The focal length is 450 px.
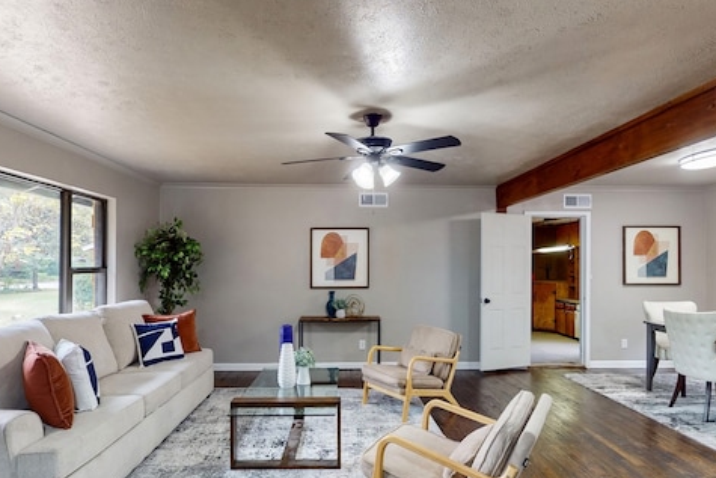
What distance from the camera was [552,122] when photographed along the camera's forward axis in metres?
3.40

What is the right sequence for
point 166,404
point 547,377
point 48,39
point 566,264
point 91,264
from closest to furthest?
point 48,39, point 166,404, point 91,264, point 547,377, point 566,264

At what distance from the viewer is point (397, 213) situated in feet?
19.8

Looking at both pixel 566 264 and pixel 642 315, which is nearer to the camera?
pixel 642 315

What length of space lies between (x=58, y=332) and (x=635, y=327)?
6.68 metres

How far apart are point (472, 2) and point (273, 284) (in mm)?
4587

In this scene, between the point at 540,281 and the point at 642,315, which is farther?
the point at 540,281

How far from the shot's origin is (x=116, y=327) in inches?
152

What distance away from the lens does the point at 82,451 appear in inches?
88.2

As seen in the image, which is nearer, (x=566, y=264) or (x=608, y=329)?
(x=608, y=329)

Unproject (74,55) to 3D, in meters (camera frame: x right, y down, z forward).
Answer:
(-1.42, -0.91, 2.24)

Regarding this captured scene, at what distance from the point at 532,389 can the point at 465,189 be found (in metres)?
2.64

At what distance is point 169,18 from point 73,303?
11.1 ft

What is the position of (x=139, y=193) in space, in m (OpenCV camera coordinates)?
(-2.61, -0.53, 5.30)

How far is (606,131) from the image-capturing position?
3640 millimetres

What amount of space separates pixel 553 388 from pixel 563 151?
263cm

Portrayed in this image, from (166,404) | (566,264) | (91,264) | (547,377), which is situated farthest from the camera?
(566,264)

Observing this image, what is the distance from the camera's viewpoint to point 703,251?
6.30 m

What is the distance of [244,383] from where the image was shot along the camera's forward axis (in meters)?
5.07

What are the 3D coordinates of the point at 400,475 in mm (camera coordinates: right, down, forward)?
(203, 1153, 2142)

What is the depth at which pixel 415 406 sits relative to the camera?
14.0 feet

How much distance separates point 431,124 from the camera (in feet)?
11.1

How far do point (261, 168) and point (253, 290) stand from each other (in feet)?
5.83
